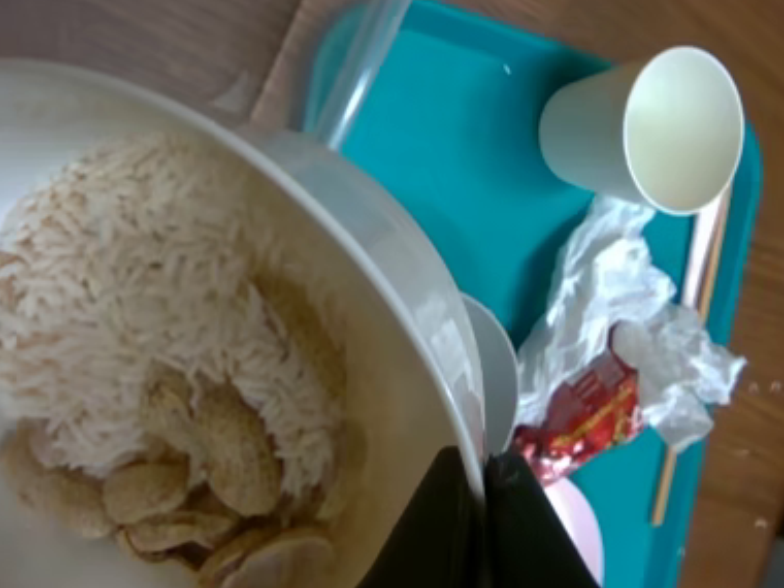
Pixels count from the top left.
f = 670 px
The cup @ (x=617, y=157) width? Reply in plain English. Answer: Side to side, the width of the cup @ (x=617, y=157) is about 9.8 cm.
